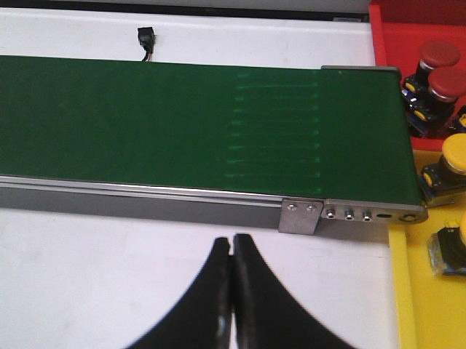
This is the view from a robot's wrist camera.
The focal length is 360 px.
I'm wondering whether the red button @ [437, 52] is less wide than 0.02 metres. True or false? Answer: False.
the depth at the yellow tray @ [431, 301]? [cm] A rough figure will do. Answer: Looks like 31 centimetres.
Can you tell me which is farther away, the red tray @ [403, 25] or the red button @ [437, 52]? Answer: The red tray, I'd say.
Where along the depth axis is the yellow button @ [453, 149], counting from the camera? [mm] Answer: 299 millimetres, roughly.
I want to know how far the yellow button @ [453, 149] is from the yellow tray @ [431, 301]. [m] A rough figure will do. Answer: I'd say 0.13 metres.
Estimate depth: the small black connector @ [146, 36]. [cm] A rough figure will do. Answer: I'd estimate 49 centimetres.
